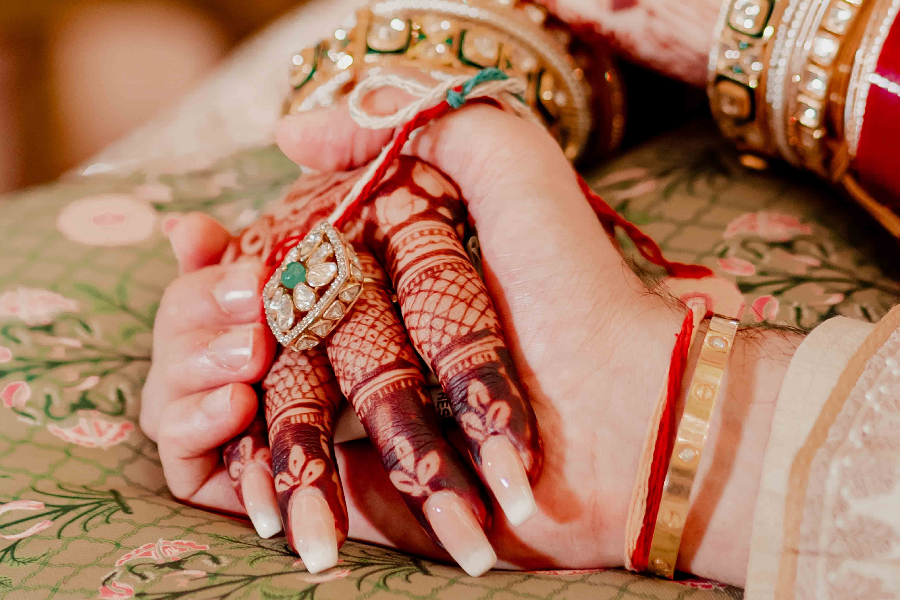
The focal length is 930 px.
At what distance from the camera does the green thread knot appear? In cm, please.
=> 24.2 cm
